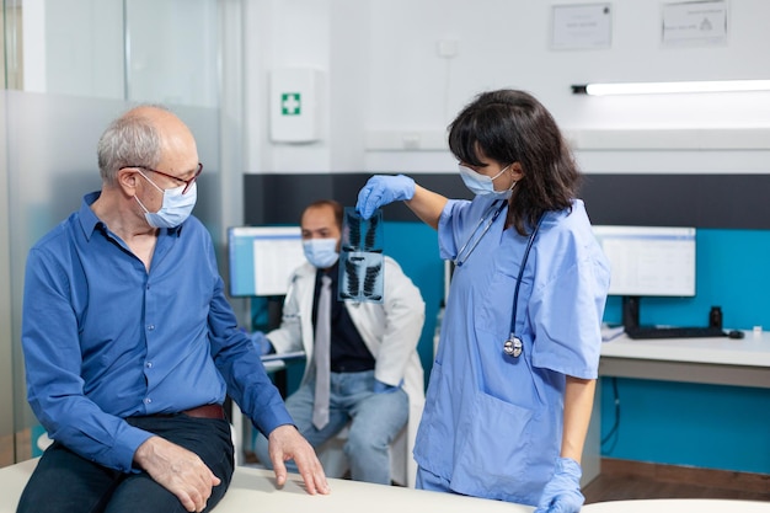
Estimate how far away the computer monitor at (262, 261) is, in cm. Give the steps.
Edges: (228, 261), (305, 261)
Actual size ≈ 32.2 cm
Size in the image = 305 − 228 = 77 px
Focal length ≈ 970 px
Depth = focal length × actual size ÷ size in the image = 970 × 32.2 ÷ 77 = 405.6 cm
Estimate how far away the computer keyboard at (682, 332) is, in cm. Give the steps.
Edges: (625, 332), (726, 333)
Actual size ≈ 39.3 cm
Size in the image = √((726 − 625)² + (333 − 332)²) = 101 px
Depth = focal length × actual size ÷ size in the image = 970 × 39.3 ÷ 101 = 377.4 cm
